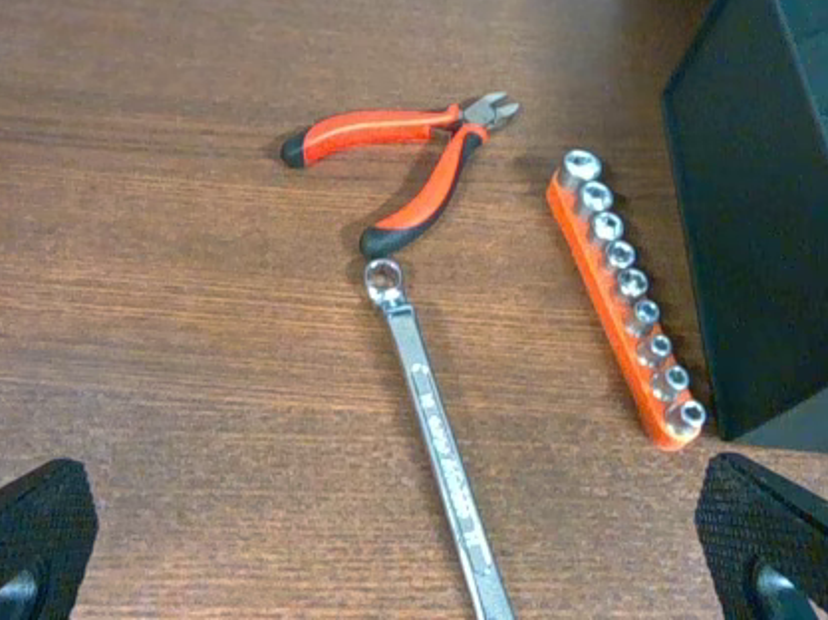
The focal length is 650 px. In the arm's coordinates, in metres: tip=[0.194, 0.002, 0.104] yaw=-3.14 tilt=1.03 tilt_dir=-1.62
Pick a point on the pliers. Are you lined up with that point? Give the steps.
Pliers: at (352, 130)
Going straight down, the gripper lands at: (360, 588)
Offset right in the image ≈ -0.011 m
Offset up in the image ≈ 0.177 m
Image right, in the arm's axes = (cos(yaw), sin(yaw)) = (cos(-3.14), sin(-3.14)) = (-1.000, -0.002)
Image up, in the arm's axes = (-sin(yaw), cos(yaw)) = (0.002, -1.000)
Move = offset right × image right + offset up × image up = -0.011 × (-1.000, -0.002) + 0.177 × (0.002, -1.000) = (0.011, -0.177) m
Goal = tip + move = (0.194, 0.002) + (0.011, -0.177) = (0.205, -0.175) m
Length of the move = √(0.011² + (-0.177)²) = 0.177 m
Lined up (within 0.02 m)? 0.177 ≥ 0.02, so no
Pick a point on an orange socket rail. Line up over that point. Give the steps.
Orange socket rail: at (612, 310)
Going straight down, the gripper lands at: (360, 588)
Offset right in the image ≈ 0.091 m
Offset up in the image ≈ 0.095 m
Image right, in the arm's axes = (cos(yaw), sin(yaw)) = (cos(-3.14), sin(-3.14)) = (-1.000, -0.002)
Image up, in the arm's axes = (-sin(yaw), cos(yaw)) = (0.002, -1.000)
Move = offset right × image right + offset up × image up = 0.091 × (-1.000, -0.002) + 0.095 × (0.002, -1.000) = (-0.091, -0.095) m
Goal = tip + move = (0.194, 0.002) + (-0.091, -0.095) = (0.103, -0.093) m
Length of the move = √((-0.091)² + (-0.095)²) = 0.132 m
Already lined up (within 0.02 m)? 0.132 ≥ 0.02, so no
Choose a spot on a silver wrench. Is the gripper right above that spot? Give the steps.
Silver wrench: at (384, 275)
Going straight down, the gripper lands at: (360, 588)
Offset right in the image ≈ 0.005 m
Offset up in the image ≈ 0.109 m
Image right, in the arm's axes = (cos(yaw), sin(yaw)) = (cos(-3.14), sin(-3.14)) = (-1.000, -0.002)
Image up, in the arm's axes = (-sin(yaw), cos(yaw)) = (0.002, -1.000)
Move = offset right × image right + offset up × image up = 0.005 × (-1.000, -0.002) + 0.109 × (0.002, -1.000) = (-0.005, -0.109) m
Goal = tip + move = (0.194, 0.002) + (-0.005, -0.109) = (0.189, -0.107) m
Length of the move = √((-0.005)² + (-0.109)²) = 0.109 m
Lined up (within 0.02 m)? 0.109 ≥ 0.02, so no
